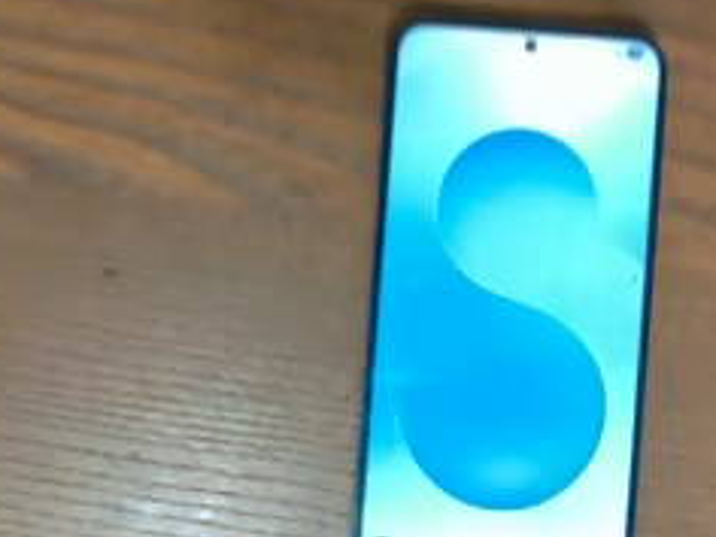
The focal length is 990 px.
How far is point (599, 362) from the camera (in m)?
0.268
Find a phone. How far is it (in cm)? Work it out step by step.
Location: (523, 104)
Edges: (375, 306), (647, 326)
Apparent size = √((647 − 375)² + (326 − 306)²) = 273 px
True size ≈ 7.5 cm
Depth = focal length × true size / apparent size = 990 × 7.5 / 273 = 27.2 cm
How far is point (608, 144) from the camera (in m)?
0.270
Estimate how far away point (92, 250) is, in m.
0.274
